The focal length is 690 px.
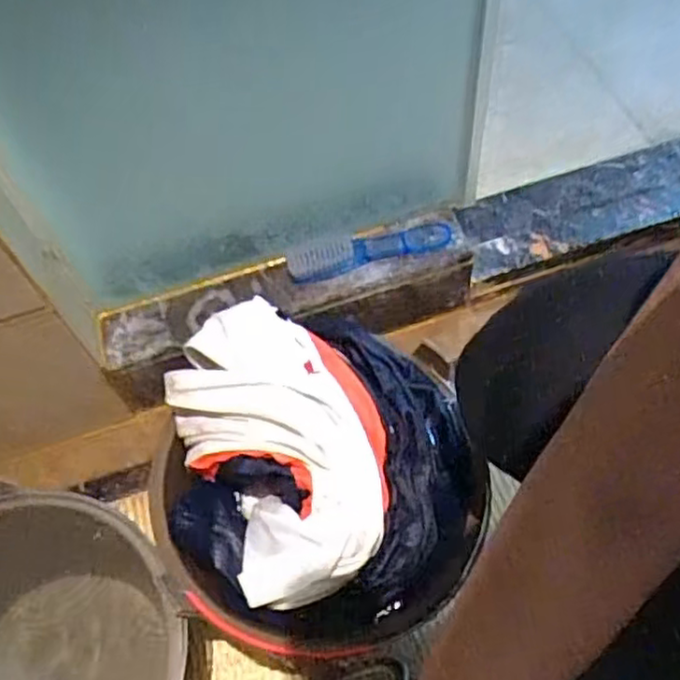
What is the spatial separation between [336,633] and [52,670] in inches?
13.00

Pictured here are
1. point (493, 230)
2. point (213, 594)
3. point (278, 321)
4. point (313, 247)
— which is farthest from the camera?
point (493, 230)

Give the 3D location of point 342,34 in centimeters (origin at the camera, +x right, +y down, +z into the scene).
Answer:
(0.2, -23.8, 54.1)

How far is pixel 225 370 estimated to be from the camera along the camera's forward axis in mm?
570

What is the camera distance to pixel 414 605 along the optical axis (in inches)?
20.51

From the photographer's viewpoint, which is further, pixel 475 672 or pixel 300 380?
pixel 300 380

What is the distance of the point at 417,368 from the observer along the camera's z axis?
61.5 centimetres

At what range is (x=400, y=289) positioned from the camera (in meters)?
0.800

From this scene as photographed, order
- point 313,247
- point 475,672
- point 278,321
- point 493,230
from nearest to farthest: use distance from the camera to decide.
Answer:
point 475,672
point 278,321
point 313,247
point 493,230

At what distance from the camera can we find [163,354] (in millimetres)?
767

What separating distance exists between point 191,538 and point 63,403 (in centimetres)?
34.4

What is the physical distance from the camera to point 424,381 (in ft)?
1.999

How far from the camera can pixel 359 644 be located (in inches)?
20.22

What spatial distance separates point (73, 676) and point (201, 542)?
0.788 ft

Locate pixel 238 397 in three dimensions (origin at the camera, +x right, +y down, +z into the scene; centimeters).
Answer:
(-8.0, 4.5, 54.7)

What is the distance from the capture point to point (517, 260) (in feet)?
2.779

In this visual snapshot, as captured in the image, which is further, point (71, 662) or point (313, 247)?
point (313, 247)

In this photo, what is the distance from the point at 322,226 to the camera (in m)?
0.797

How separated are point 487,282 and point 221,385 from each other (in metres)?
0.416

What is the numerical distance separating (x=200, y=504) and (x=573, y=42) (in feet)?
2.539

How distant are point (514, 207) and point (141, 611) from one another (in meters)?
0.652

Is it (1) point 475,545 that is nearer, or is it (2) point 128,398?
(1) point 475,545

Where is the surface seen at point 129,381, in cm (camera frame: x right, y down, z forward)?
(-24.0, 4.7, 79.2)
